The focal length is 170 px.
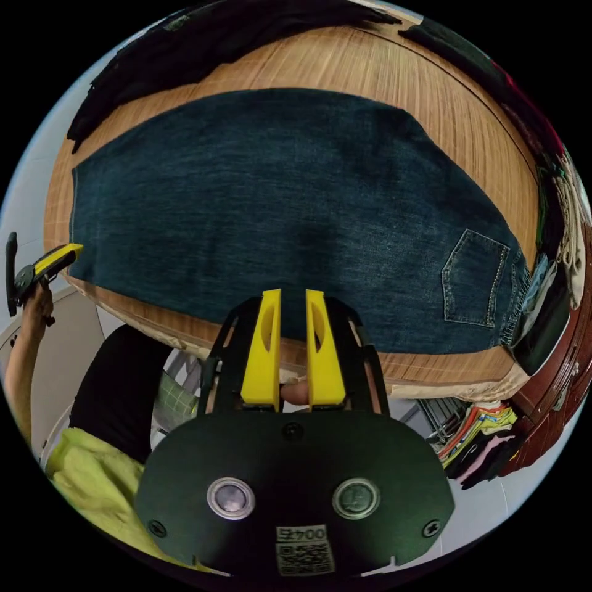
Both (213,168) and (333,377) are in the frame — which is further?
(213,168)

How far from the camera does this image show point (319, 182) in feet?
0.506

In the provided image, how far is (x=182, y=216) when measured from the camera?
0.546ft

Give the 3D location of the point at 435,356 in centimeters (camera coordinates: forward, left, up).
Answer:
(22.6, -24.4, -9.6)

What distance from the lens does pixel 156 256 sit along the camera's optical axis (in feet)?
0.596

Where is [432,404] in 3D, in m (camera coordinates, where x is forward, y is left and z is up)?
(0.581, -0.682, -0.510)

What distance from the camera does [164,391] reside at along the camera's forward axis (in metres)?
0.400

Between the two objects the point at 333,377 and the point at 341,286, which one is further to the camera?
the point at 341,286

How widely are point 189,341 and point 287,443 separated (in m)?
0.249

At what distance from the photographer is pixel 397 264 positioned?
173mm

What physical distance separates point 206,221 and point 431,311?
0.996 feet

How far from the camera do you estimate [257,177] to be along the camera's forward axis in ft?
0.504

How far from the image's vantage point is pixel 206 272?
0.188m

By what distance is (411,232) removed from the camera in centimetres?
15.8

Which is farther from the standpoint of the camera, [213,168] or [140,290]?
[140,290]

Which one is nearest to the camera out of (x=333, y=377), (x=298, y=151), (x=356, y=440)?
(x=356, y=440)

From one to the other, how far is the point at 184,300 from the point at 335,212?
211mm

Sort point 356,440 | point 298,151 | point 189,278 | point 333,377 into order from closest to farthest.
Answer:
point 356,440 → point 333,377 → point 298,151 → point 189,278

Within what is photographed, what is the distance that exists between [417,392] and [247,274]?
1.210 feet

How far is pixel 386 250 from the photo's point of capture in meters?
0.170

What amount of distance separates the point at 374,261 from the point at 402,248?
0.039 metres

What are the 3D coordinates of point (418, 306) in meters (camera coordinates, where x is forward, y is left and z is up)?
(0.187, -0.161, -0.007)

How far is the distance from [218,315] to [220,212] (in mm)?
122
